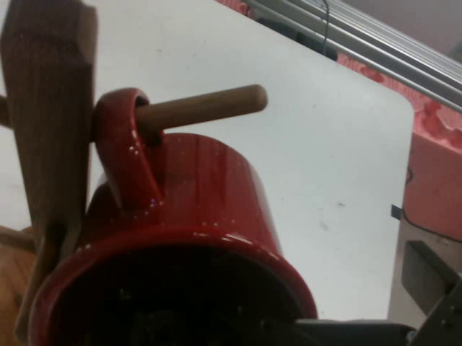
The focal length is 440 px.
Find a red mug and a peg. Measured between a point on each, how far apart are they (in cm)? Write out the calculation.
Red mug: at (194, 215), depth ≈ 14.1 cm
Peg: at (206, 107), depth ≈ 13.7 cm
Difference across the image ≈ 3.5 cm
Depth difference = 14.1 - 13.7 = 0.4 cm
Total distance = √(difference across the image² + depth difference²) = √(3.5² + 0.4²) = 3.5 cm
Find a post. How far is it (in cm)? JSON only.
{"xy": [47, 108], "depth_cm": 12.6}
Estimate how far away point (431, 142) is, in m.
1.02
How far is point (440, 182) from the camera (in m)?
1.11
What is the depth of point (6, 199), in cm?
40.6
